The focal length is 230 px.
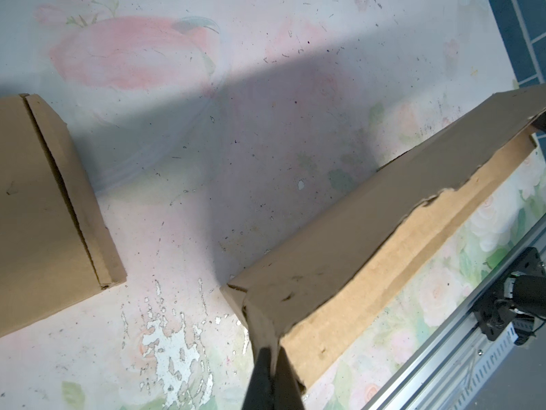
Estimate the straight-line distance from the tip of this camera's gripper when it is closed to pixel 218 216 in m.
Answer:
0.205

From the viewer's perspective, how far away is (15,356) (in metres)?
0.205

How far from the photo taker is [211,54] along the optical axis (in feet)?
0.982

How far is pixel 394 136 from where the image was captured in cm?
38.1

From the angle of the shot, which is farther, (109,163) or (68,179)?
(109,163)

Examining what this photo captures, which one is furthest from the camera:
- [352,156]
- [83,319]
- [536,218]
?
[536,218]

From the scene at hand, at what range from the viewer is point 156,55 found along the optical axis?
27.9cm

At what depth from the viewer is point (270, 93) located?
0.320 meters

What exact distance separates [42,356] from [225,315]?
0.179m

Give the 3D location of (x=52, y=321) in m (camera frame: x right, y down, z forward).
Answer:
(-0.220, 0.108, 0.217)

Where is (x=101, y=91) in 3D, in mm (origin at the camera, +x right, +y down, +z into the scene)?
(-186, -114, 256)

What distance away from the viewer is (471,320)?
39.8 centimetres

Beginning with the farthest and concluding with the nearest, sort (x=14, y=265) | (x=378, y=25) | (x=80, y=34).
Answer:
(x=378, y=25), (x=80, y=34), (x=14, y=265)

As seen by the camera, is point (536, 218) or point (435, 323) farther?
point (536, 218)

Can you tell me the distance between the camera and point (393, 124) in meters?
0.384

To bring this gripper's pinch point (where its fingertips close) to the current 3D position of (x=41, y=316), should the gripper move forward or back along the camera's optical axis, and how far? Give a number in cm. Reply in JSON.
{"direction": "forward", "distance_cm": 8.7}

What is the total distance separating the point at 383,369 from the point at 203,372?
0.865 ft

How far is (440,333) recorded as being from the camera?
0.373m

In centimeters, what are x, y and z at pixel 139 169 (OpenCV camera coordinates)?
(-15.0, -3.6, 25.8)

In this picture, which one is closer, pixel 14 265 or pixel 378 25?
pixel 14 265

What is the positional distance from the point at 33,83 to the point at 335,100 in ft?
1.156

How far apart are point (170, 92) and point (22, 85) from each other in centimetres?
13.5

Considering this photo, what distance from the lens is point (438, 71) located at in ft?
1.410

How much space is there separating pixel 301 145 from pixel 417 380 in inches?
15.24

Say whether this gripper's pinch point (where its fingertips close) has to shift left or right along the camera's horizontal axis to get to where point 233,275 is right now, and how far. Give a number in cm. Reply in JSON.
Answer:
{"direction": "left", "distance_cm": 4.6}

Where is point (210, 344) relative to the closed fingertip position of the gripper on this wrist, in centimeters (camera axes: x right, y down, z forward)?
(-7.2, 9.6, 17.0)

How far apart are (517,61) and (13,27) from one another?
86.8 cm
